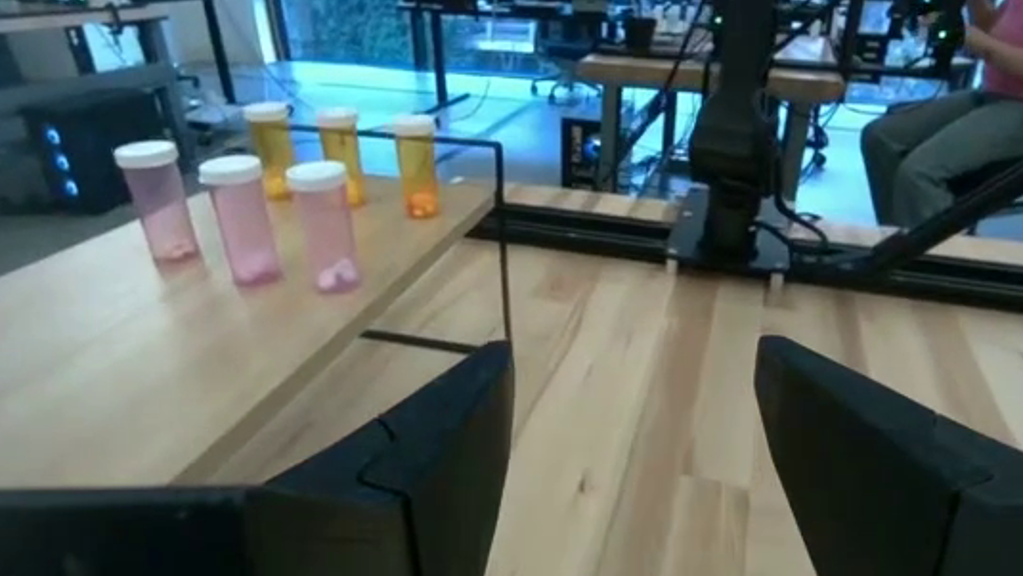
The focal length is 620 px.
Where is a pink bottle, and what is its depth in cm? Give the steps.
Position in the image: (230, 175)
Opposite edges: (227, 158), (251, 284)
Size in pixels = sqrt((251 - 227)**2 + (284 - 158)**2) = 128 px
Real size ~ 6.4 cm
Distance = focal length * real size / size in pixels = 620 * 6.4 / 128 = 31.0 cm
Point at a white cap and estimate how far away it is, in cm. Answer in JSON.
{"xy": [153, 154], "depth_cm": 31.4}
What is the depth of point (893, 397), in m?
0.080
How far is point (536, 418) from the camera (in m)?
0.448
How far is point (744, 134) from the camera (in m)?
0.582
